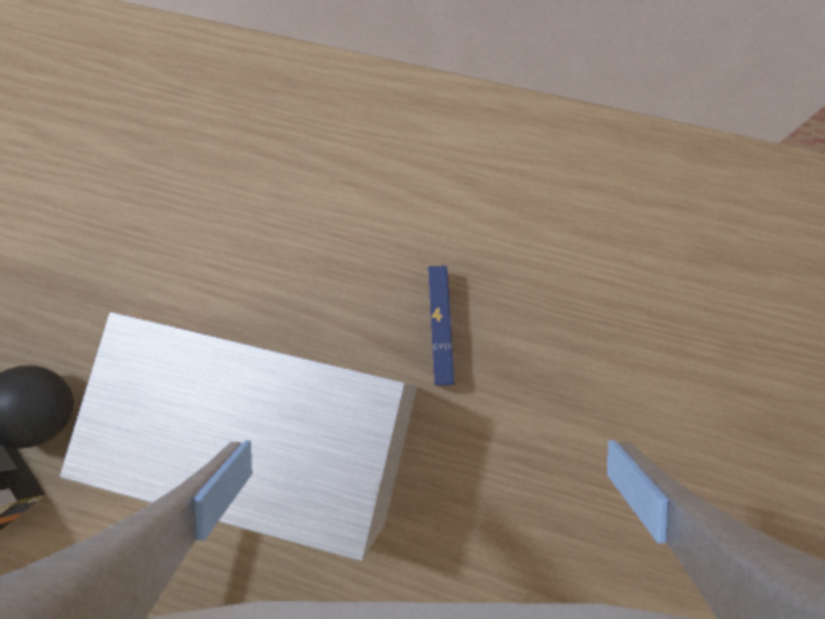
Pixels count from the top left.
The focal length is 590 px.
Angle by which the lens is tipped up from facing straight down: 10°
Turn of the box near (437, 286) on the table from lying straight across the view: 87°
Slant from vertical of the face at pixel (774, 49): 0°
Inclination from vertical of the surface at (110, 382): 90°
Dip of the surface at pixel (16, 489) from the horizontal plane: 90°
